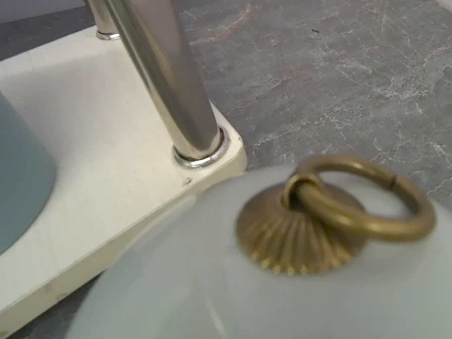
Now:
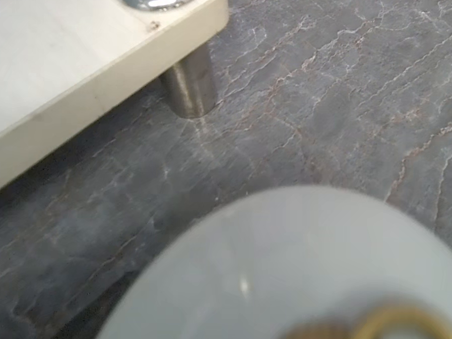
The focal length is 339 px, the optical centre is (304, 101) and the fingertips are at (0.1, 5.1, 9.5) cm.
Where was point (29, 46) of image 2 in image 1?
[117, 190]
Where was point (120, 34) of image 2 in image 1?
[167, 186]
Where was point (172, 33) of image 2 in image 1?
[199, 186]
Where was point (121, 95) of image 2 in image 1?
[165, 224]
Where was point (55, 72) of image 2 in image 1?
[126, 211]
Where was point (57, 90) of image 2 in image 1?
[123, 225]
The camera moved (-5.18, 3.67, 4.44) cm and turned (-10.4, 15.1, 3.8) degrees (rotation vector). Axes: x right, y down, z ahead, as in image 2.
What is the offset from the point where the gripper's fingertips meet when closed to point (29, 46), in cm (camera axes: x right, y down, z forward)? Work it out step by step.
Match in image 1: (117, 190)
Lens distortion: small, but non-square pixels can throw off triangulation
Depth ≈ 10.2 cm
Right of the camera ≈ -8.3 cm
Down from the camera ≈ -1.5 cm
From the fingertips = (right, down, depth) − fingertips = (-8.3, -1.5, 10.2) − (0.1, 5.1, 9.5) = (-8.4, -6.6, 0.7) cm
Between the fingers? no
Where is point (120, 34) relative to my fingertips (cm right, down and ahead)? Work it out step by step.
Match in image 1: (167, 186)
Lens distortion: small, but non-square pixels can throw off triangulation
Depth ≈ 10.9 cm
Right of the camera ≈ -5.9 cm
Down from the camera ≈ -2.0 cm
From the fingertips = (right, down, depth) − fingertips = (-5.9, -2.0, 10.9) − (0.1, 5.1, 9.5) = (-6.0, -7.1, 1.4) cm
Between the fingers? no
